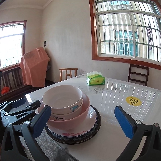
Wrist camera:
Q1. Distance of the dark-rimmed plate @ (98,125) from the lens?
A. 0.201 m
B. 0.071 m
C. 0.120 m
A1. A.

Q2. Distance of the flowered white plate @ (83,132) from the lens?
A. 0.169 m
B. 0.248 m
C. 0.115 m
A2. A.

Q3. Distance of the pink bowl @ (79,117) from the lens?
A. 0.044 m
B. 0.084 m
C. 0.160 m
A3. C.

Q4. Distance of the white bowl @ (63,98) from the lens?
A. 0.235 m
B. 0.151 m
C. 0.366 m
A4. A.

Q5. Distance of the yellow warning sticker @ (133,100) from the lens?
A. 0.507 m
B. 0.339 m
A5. B.

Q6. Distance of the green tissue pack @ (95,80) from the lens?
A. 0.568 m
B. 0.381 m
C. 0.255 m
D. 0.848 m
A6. A.

